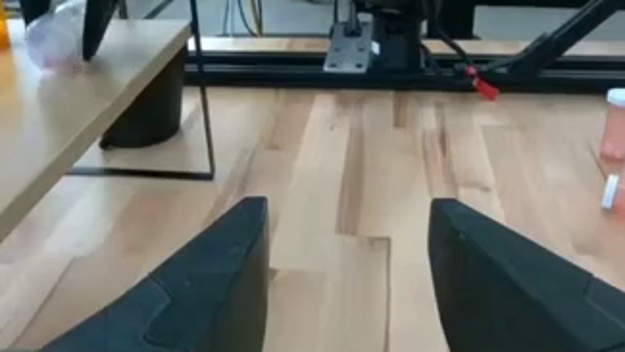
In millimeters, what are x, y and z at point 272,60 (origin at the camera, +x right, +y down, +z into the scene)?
(-50, -143, 758)

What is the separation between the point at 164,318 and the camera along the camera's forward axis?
66 millimetres

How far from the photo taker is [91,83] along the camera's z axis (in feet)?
1.225

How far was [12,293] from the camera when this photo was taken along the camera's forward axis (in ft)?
1.418

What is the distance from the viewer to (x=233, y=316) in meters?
0.075

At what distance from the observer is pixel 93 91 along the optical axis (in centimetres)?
36.1

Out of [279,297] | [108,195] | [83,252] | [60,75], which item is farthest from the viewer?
[108,195]

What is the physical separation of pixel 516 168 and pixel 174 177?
305mm

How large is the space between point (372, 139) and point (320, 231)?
15.8cm

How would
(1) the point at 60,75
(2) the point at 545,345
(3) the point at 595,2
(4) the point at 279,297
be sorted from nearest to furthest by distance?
(2) the point at 545,345 → (1) the point at 60,75 → (4) the point at 279,297 → (3) the point at 595,2

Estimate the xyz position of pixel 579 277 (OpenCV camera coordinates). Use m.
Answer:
(0.032, 0.012, 0.076)

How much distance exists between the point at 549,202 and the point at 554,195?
0.015 meters

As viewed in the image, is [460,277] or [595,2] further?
[595,2]

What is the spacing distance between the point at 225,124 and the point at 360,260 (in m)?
0.258

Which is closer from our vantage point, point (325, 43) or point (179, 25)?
point (179, 25)

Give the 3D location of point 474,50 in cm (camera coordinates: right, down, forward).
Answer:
(20.6, -16.1, 79.1)

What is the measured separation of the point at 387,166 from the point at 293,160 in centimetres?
8.6

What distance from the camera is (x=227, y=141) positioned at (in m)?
0.617

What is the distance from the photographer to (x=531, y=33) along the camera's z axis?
92.6cm

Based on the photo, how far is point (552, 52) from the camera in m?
0.674

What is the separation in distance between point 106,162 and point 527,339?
1.818ft

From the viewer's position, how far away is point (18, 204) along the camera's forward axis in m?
0.265

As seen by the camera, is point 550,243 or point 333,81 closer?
point 550,243
